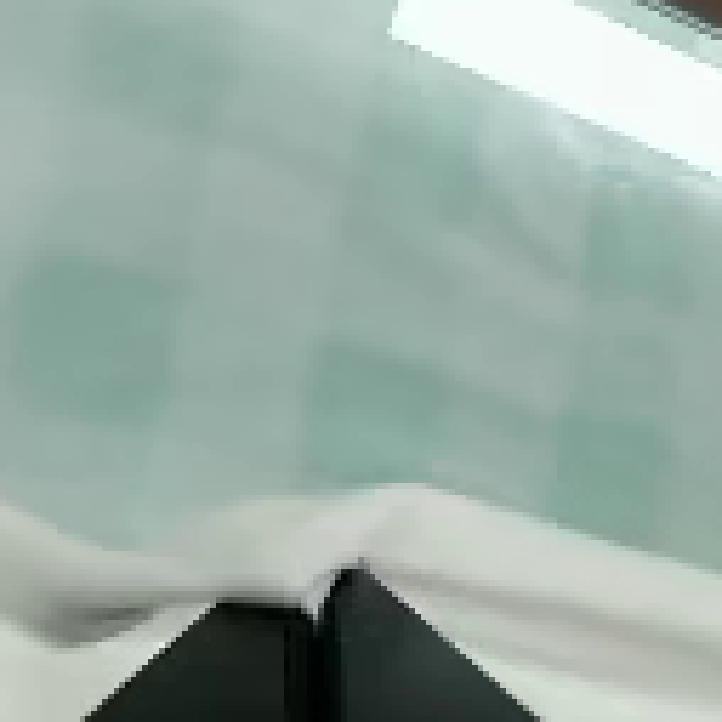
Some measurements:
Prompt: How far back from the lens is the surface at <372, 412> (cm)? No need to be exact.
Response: Looks like 35 centimetres.

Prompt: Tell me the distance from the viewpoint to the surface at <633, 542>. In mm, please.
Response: Somewhere near 377 millimetres.

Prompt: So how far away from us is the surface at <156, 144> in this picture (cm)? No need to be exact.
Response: 33 centimetres.

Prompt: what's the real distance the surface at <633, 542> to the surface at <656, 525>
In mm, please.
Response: Straight line: 10 millimetres.

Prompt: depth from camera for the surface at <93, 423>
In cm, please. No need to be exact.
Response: Maybe 31 centimetres.

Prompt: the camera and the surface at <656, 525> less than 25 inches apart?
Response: yep

